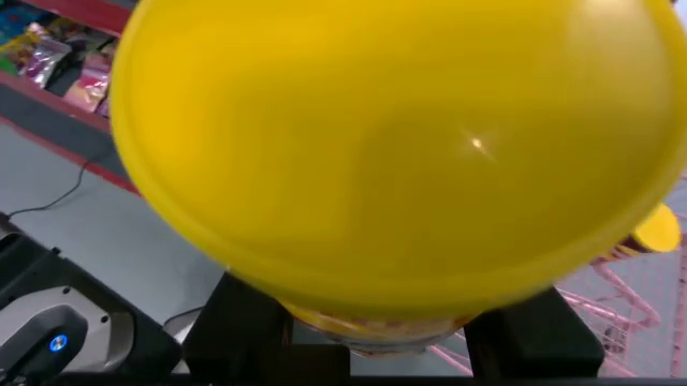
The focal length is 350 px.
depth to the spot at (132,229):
127.7 centimeters
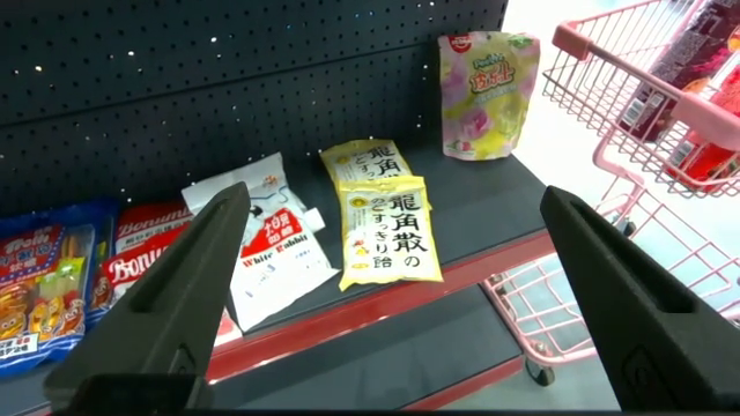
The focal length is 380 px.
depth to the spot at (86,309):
44.5 centimeters
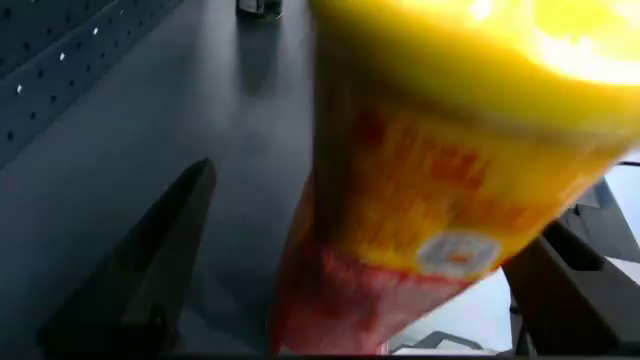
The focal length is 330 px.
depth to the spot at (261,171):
28.4 centimeters
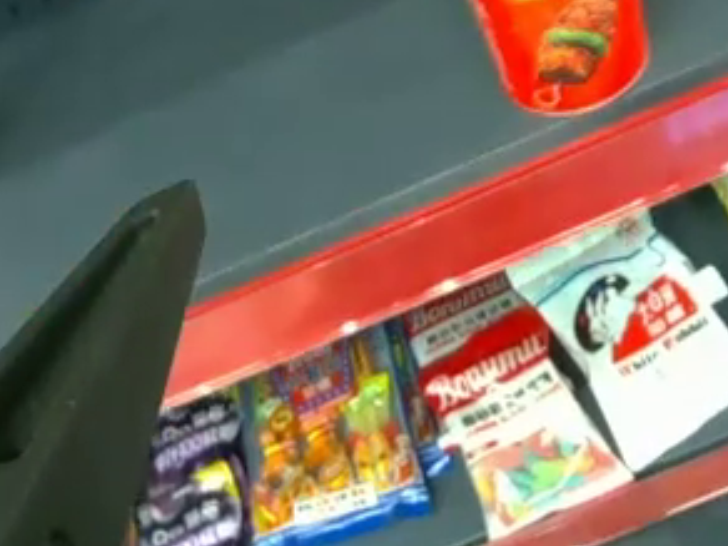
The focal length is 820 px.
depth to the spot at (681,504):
65.7 centimeters
